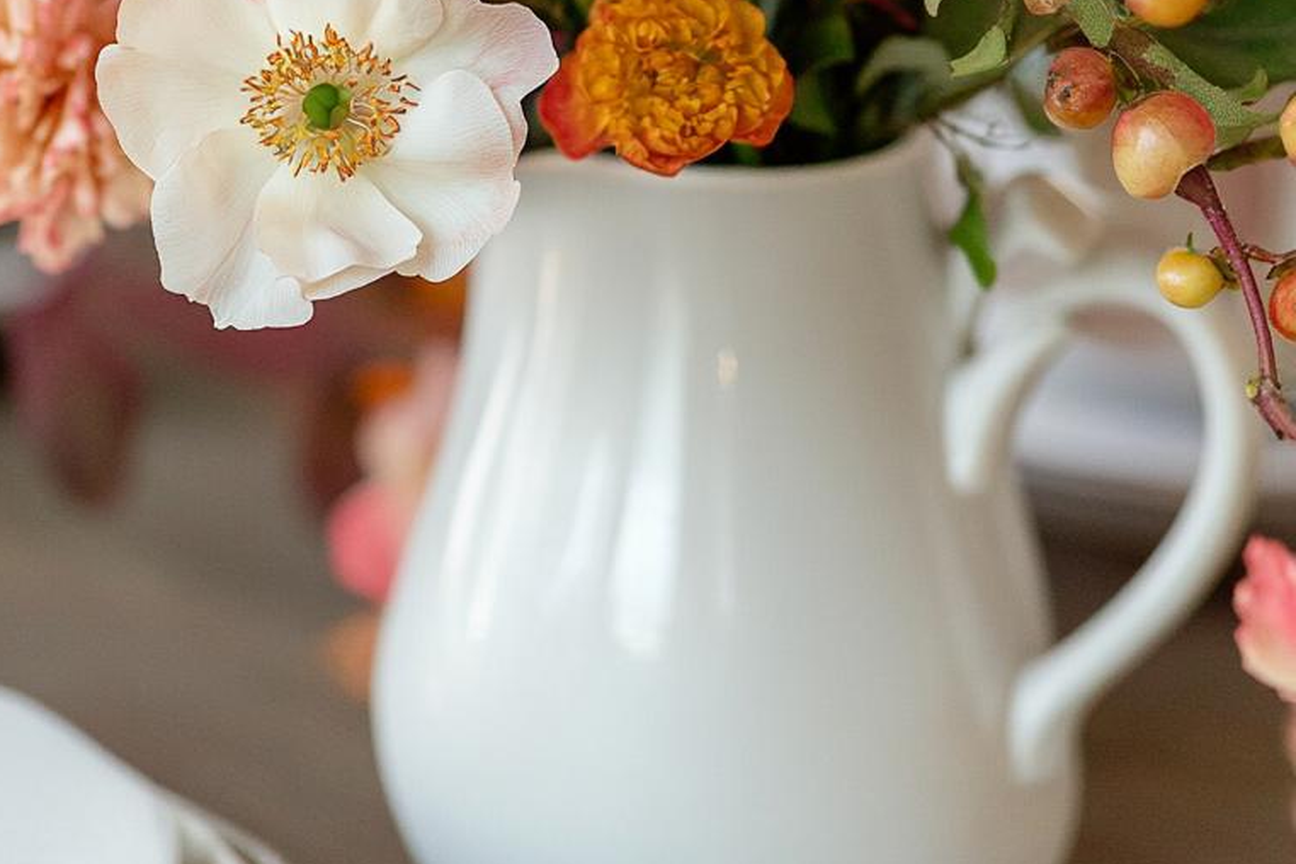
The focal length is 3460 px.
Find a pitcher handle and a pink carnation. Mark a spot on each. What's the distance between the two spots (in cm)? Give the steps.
Pitcher handle: at (1189, 531), depth: about 73.9 cm
Pink carnation: at (19, 89), depth: about 69.6 cm
Offset across the image: about 26.2 cm
Depth offset = 73.9 - 69.6 = 4.3 cm
Total distance = sqrt(offset across the image^2 + depth offset^2) = sqrt(26.2^2 + 4.3^2) = 26.6 cm
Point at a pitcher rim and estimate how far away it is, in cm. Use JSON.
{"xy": [732, 174], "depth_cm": 72.3}
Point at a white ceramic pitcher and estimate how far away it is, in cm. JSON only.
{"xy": [752, 597], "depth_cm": 73.3}
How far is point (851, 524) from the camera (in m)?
0.739
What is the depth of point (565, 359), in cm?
75.5
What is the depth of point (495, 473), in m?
0.766
